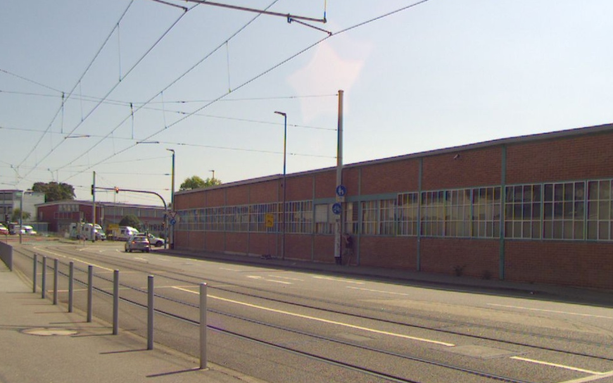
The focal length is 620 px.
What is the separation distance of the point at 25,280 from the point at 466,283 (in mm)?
14654

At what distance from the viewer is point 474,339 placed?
29.2ft

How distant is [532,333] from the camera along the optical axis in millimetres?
9783

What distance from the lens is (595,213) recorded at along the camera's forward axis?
21.7 meters

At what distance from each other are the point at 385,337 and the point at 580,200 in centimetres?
1550

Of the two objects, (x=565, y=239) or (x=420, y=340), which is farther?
(x=565, y=239)

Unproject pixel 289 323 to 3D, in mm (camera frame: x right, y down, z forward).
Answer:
(-288, 2105, 10216)

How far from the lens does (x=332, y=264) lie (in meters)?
31.1

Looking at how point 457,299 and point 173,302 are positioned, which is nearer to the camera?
point 173,302

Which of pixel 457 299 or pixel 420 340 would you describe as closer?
pixel 420 340

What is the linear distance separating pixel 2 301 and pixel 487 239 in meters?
18.9

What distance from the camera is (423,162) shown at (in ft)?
94.4

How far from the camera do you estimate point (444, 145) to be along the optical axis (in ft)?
89.6

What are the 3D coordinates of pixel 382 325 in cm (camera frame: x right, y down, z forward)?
(122, 209, 1004)

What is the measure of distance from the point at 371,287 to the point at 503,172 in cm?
856

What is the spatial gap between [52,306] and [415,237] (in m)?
20.4

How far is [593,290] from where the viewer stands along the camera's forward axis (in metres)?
20.3

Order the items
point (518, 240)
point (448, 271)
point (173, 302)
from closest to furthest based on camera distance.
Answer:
1. point (173, 302)
2. point (518, 240)
3. point (448, 271)

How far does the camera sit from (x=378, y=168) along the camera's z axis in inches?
1253

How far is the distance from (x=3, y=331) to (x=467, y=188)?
21119 millimetres

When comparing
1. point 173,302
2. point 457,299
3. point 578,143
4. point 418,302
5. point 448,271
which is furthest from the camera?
point 448,271

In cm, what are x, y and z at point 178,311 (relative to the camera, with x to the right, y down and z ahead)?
(-240, 216, 1146)

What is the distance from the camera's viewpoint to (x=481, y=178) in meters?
25.5
